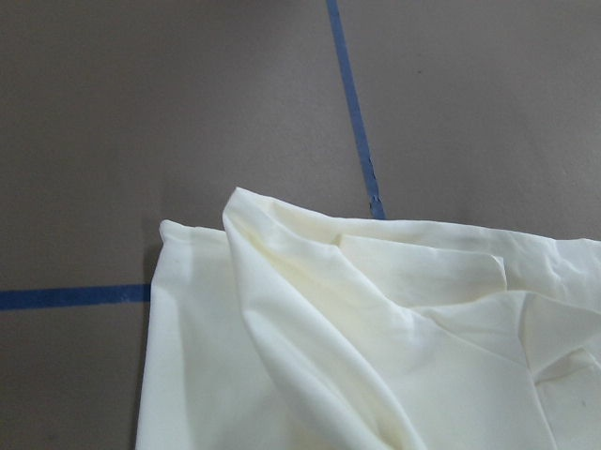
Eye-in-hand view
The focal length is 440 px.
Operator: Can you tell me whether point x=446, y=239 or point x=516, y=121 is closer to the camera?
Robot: point x=446, y=239
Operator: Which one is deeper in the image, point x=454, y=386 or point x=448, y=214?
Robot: point x=448, y=214
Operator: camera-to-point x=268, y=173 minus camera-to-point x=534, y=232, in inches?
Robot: -2.5 inches
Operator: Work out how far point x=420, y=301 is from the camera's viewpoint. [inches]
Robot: 11.0 inches
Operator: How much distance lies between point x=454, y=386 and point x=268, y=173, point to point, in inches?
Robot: 6.9 inches
